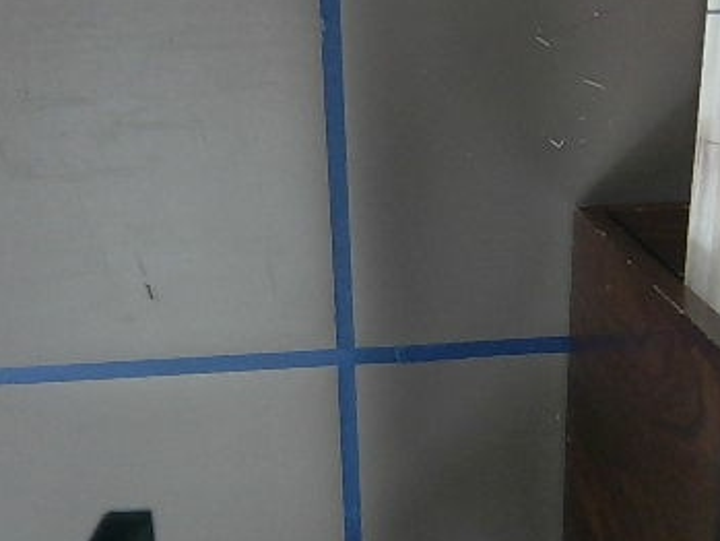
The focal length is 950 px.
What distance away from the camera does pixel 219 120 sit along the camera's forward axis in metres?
0.483

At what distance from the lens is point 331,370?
52.5 cm

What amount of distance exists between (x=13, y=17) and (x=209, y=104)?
10.3cm

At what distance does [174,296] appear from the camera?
1.672 feet

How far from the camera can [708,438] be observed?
0.356 metres

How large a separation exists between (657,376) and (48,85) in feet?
1.053

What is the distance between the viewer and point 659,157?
19.51 inches

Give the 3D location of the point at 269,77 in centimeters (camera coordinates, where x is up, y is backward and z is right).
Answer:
(9.7, -47.8, -4.6)

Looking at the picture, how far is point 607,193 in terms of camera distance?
19.72 inches

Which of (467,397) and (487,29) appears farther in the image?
(467,397)

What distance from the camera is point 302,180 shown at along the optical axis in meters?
0.493

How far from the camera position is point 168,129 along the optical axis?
48.4cm

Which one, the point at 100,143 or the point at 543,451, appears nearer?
the point at 100,143

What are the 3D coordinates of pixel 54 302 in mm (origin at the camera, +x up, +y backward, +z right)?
(-17, -509, -162)

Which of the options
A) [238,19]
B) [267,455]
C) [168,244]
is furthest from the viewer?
[267,455]

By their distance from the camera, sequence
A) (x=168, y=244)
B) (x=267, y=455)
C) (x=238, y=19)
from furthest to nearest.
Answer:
(x=267, y=455), (x=168, y=244), (x=238, y=19)

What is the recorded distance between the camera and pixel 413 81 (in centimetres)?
48.0

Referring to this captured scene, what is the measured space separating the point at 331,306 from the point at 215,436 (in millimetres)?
100

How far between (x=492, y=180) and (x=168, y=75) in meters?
0.174

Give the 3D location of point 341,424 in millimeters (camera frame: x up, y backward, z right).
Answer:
(-86, -534, -10)

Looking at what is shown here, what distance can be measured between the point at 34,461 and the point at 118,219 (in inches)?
5.86

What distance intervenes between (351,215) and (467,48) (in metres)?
0.104

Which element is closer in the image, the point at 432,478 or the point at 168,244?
the point at 168,244
